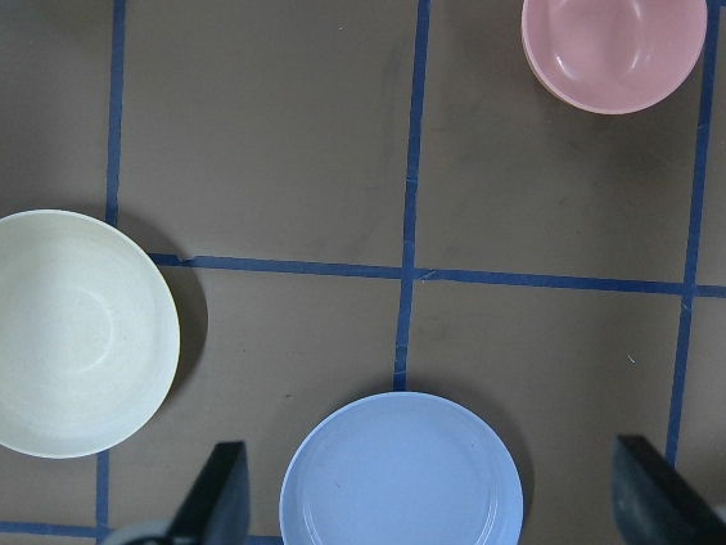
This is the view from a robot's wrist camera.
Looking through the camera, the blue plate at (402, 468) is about 508 millimeters away.
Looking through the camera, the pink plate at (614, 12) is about 480 millimeters away.
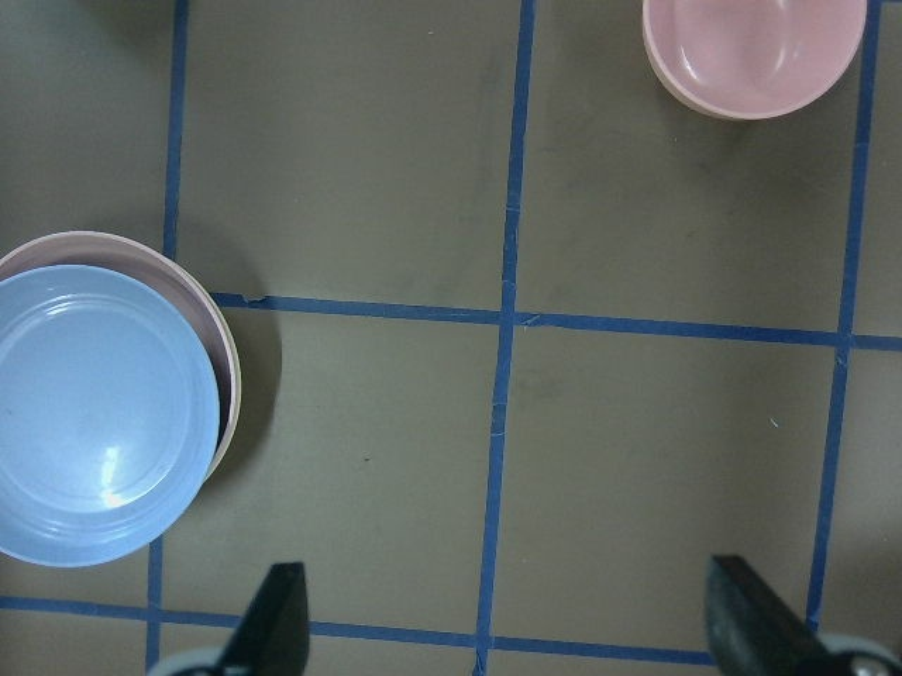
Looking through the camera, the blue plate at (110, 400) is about 480 millimeters away.
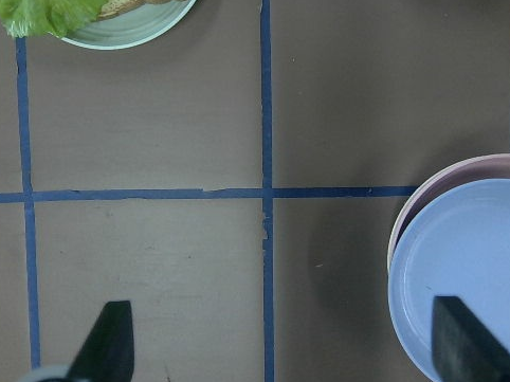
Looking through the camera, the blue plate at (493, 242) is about 481 millimeters away.
